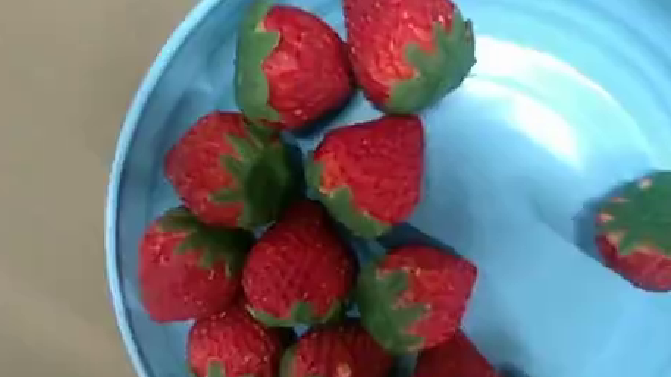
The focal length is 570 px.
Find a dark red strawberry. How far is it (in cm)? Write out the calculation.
Position in the image: (411, 46)
Edge pixels: (350, 52), (474, 37)
Apparent size = sqrt((474 - 350)**2 + (52 - 37)**2) = 125 px
Real size ~ 3.2 cm
Distance = focal length * real size / apparent size = 570 * 3.2 / 125 = 14.6 cm
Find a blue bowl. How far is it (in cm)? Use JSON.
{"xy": [624, 68], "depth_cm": 15.4}
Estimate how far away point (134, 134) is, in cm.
15.2
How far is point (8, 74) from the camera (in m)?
0.176
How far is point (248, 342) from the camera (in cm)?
16.7
